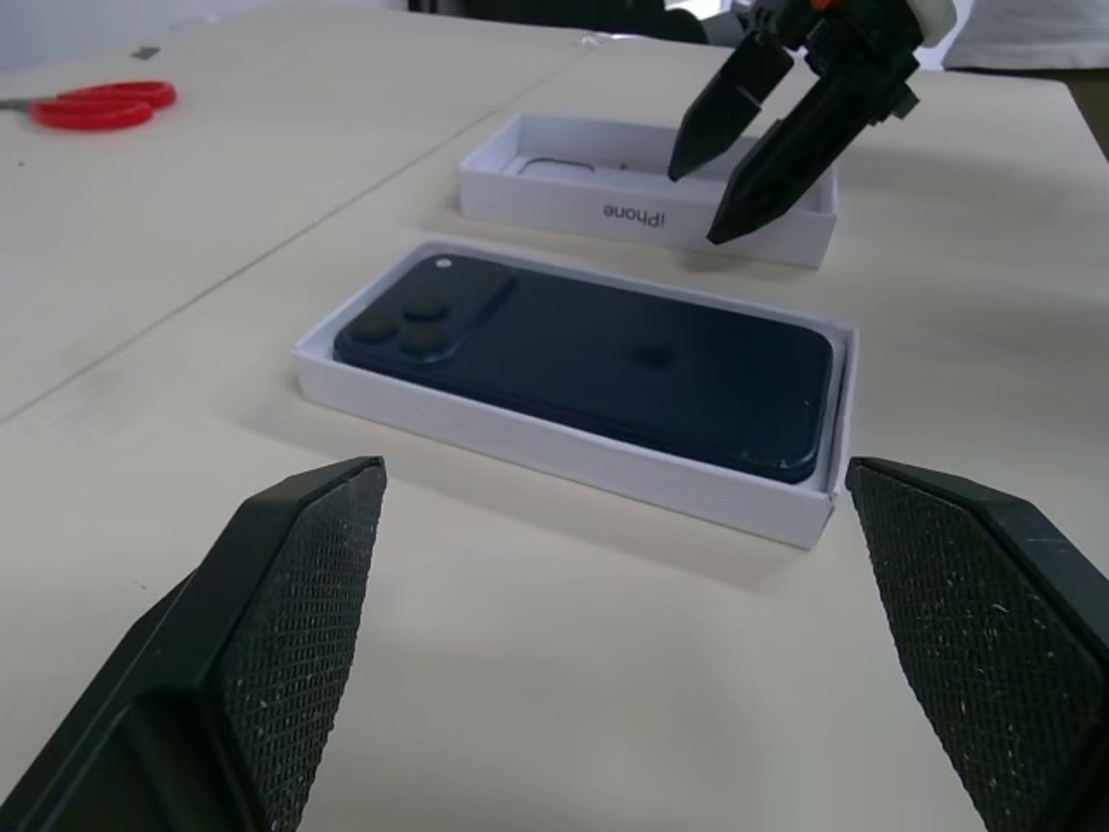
[request] I need the length of the white box.
[reply] 0.178 m.
